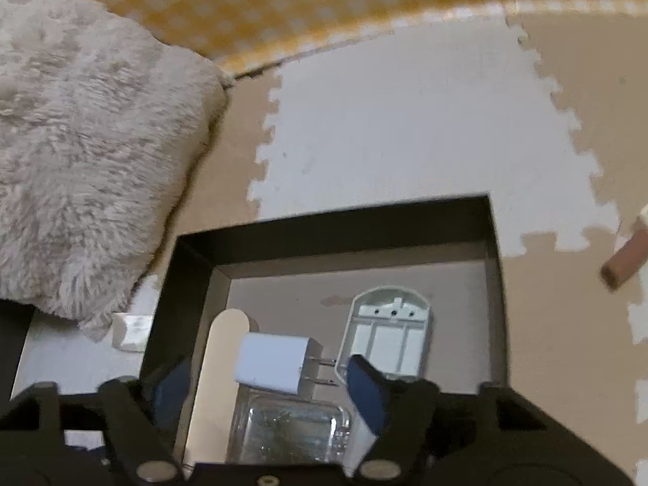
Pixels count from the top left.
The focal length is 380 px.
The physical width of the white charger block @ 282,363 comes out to 34 mm.
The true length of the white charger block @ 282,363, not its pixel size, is 51 mm.
